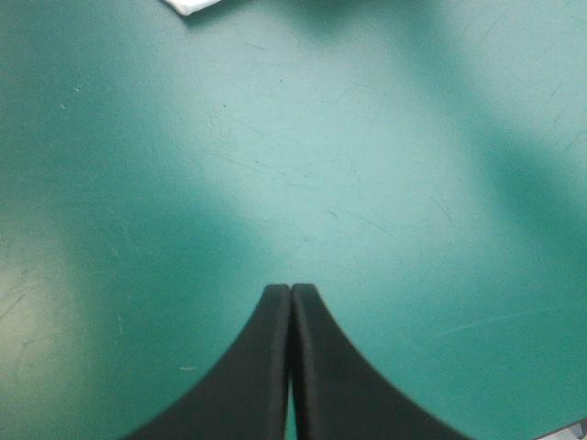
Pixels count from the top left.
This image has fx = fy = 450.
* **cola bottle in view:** No
* **the spot at (224, 245) camera depth (cm):** 28.8
* **depth reading for the spot at (130, 115) (cm):** 28.1
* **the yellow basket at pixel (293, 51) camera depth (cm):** Not in this picture
* **the point at pixel (291, 291) z-depth (cm):** 11.0
